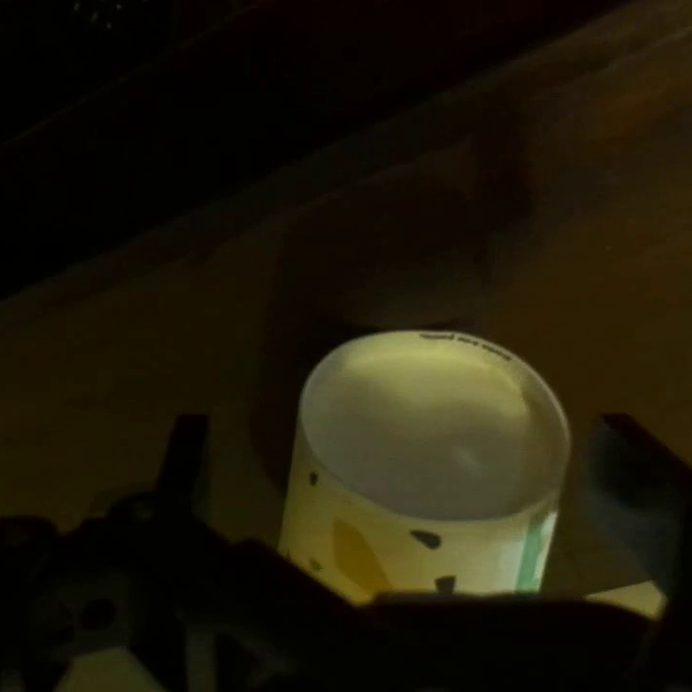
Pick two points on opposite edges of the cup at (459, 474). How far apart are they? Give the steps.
Physical size ≈ 5.8 cm
Endpoints: (292, 449), (561, 490)
Size in the image = √((561 − 292)² + (490 − 449)²) = 272 px
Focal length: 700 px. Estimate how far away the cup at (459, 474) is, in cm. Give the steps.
Depth = focal length × physical size / size in the image = 700 × 5.8 / 272 = 14.9 cm
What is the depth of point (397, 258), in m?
0.16
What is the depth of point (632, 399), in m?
0.21
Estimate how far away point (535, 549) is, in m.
0.15
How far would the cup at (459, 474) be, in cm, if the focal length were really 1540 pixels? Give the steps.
Depth = focal length × physical size / size in the image = 1540 × 5.8 / 272 = 32.8 cm
